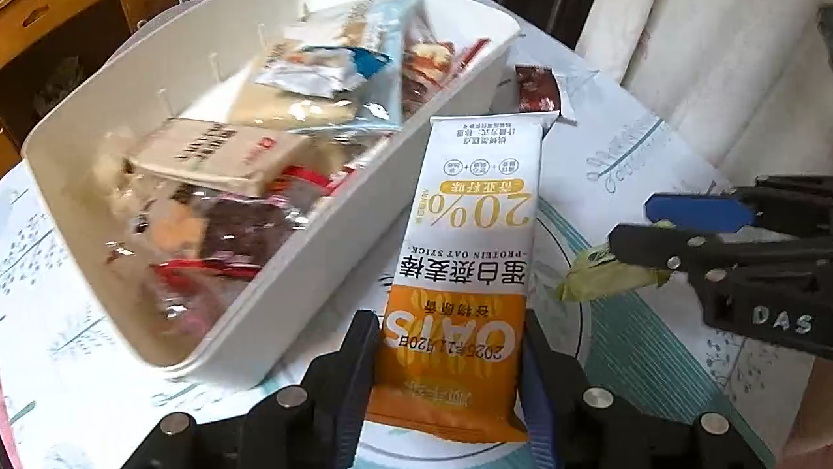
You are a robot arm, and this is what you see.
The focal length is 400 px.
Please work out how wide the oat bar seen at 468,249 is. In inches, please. Approx. 1.6 inches
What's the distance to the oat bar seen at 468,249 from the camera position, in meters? Approx. 0.121 meters
